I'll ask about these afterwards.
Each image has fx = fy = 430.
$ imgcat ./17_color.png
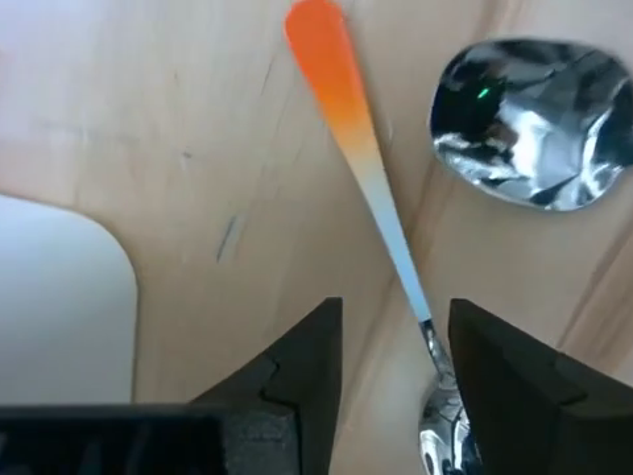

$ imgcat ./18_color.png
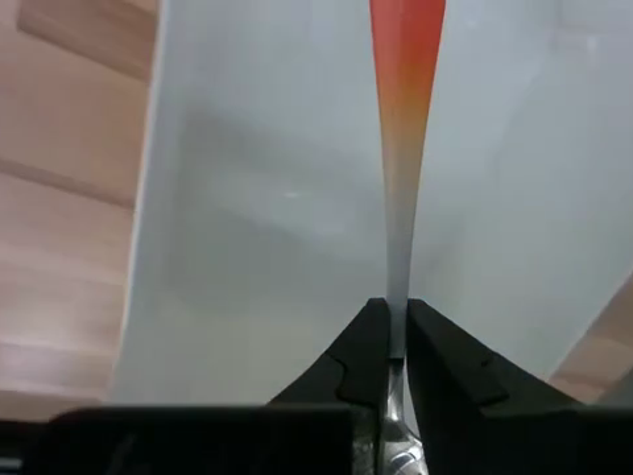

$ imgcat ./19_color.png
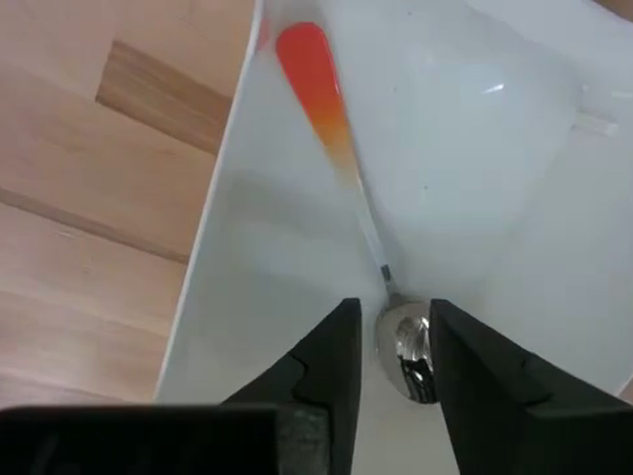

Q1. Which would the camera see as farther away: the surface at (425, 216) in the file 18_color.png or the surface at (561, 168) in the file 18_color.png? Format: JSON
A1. {"estimate": "surface at (425, 216) in the file 18_color.png"}

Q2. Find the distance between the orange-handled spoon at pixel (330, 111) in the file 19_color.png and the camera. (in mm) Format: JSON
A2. {"estimate_mm": 156}

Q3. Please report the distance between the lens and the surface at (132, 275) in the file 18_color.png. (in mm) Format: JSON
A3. {"estimate_mm": 191}

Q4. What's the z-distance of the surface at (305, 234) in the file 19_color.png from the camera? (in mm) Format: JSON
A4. {"estimate_mm": 180}

